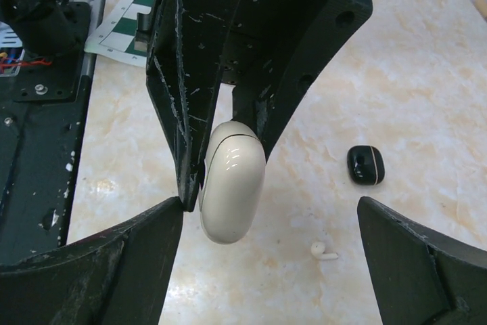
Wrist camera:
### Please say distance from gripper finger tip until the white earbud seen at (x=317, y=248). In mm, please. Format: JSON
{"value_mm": 187}

